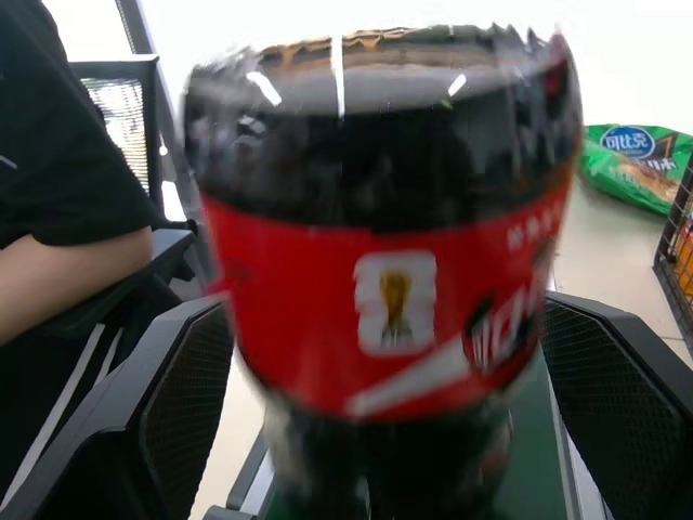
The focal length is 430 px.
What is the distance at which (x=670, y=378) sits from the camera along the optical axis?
0.201 ft

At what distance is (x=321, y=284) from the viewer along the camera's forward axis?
2.36 inches

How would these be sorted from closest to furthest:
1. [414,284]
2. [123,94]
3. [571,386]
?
1. [414,284]
2. [571,386]
3. [123,94]

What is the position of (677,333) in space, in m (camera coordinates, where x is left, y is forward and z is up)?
(-0.212, 0.269, -0.045)

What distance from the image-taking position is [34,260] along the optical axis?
0.436 m

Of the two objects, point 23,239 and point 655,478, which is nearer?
point 655,478

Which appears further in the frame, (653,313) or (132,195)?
(132,195)

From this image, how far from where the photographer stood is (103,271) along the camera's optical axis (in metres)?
0.489

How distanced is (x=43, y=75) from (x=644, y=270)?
547 mm

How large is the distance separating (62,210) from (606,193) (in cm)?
55.0

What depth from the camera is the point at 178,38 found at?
85.9 centimetres

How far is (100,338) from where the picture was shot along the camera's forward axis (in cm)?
57.3

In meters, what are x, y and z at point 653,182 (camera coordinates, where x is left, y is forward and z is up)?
(-0.276, 0.378, 0.072)

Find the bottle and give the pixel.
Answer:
[390, 304]

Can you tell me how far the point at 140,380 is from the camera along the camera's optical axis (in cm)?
6.2

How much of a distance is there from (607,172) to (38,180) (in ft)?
1.787

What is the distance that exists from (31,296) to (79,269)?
0.051m

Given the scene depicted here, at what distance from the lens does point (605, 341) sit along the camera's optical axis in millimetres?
72
